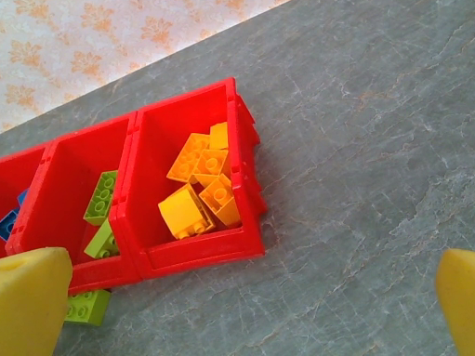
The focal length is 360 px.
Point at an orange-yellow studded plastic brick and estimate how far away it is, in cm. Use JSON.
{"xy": [180, 172], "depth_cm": 37.3}
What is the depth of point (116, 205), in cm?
31.7
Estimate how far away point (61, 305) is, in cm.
9.0
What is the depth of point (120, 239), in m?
0.311
